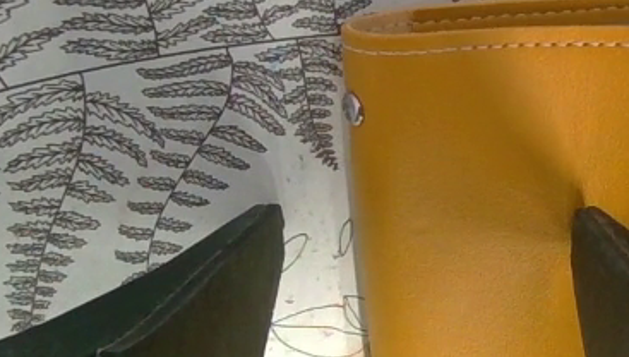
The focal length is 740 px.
Which has more distance from the camera: the surface at (242, 297) or the surface at (271, 131)?
surface at (271, 131)
Estimate the distance between the camera and the surface at (221, 248). (in centimetres)
12.2
So how far away from us is the surface at (374, 213) in this picture? (in centimetres)
15.3
In this photo, does the card holder at (530, 172) lie less than 30 cm from the point the shot was taken from?
Yes
Could you tell me how far apart the surface at (242, 297) and the card holder at (530, 172) really are? (in centimetres)
5.9
distance camera the surface at (278, 100)
(in centimetres)
14.6
